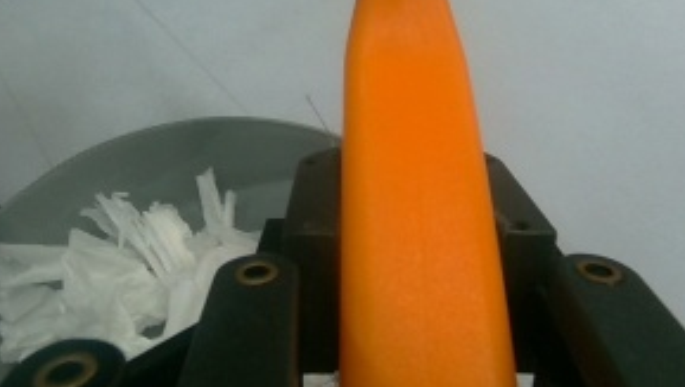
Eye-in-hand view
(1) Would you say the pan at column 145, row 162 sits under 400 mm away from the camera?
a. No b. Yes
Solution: b. Yes
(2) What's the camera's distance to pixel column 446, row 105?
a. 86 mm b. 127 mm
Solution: a. 86 mm
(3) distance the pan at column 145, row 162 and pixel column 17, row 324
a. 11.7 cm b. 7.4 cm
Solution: b. 7.4 cm
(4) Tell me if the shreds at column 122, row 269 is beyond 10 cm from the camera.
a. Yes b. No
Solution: a. Yes
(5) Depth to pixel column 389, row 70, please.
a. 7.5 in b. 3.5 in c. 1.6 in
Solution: b. 3.5 in
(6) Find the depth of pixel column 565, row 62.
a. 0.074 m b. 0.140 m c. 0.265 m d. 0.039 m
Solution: c. 0.265 m
